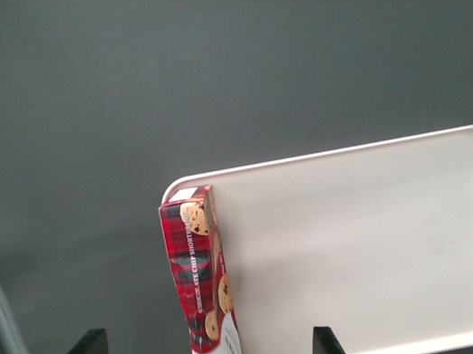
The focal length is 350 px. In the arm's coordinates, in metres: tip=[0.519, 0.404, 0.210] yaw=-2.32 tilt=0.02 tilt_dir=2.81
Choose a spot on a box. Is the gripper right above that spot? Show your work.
Box: at (203, 310)
Spot straight below the gripper: (214, 272)
Gap right in the picture ≈ -0.008 m
Gap up in the picture ≈ -0.025 m
Picture right, in the arm's axes = (cos(yaw), sin(yaw)) = (cos(-2.32), sin(-2.32)) = (-0.681, -0.732)
Picture up, in the arm's axes = (-sin(yaw), cos(yaw)) = (0.732, -0.681)
Move = gap right × picture right + gap up × picture up = -0.008 × (-0.681, -0.732) + (-0.025) × (0.732, -0.681) = (-0.013, 0.023) m
Goal = tip + move = (0.519, 0.404) + (-0.013, 0.023) = (0.506, 0.427) m
Length of the move = √((-0.013)² + 0.023²) = 0.026 m
Lined up (within 0.02 m)? 0.026 ≥ 0.02, so no
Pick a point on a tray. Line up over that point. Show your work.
Tray: at (375, 258)
Spot straight below the gripper: (214, 272)
Gap right in the picture ≈ 0.155 m
Gap up in the picture ≈ -0.024 m (measured parallel to the ground, though from here the point appears above the landing spot)
Picture right, in the arm's axes = (cos(yaw), sin(yaw)) = (cos(-2.32), sin(-2.32)) = (-0.681, -0.732)
Picture up, in the arm's axes = (-sin(yaw), cos(yaw)) = (0.732, -0.681)
Move = gap right × picture right + gap up × picture up = 0.155 × (-0.681, -0.732) + (-0.024) × (0.732, -0.681) = (-0.123, -0.097) m
Goal = tip + move = (0.519, 0.404) + (-0.123, -0.097) = (0.396, 0.307) m
Length of the move = √((-0.123)² + (-0.097)²) = 0.157 m
Lined up already (within 0.02 m)? 0.157 ≥ 0.02, so no
